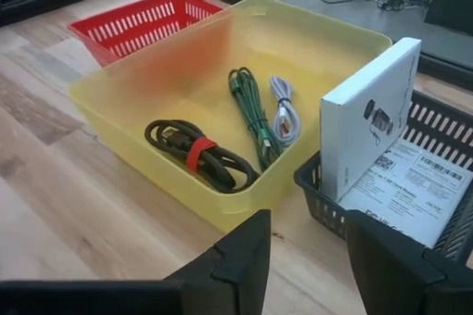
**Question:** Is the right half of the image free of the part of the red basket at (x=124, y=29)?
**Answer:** yes

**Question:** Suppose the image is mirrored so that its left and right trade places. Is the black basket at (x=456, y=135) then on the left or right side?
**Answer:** left

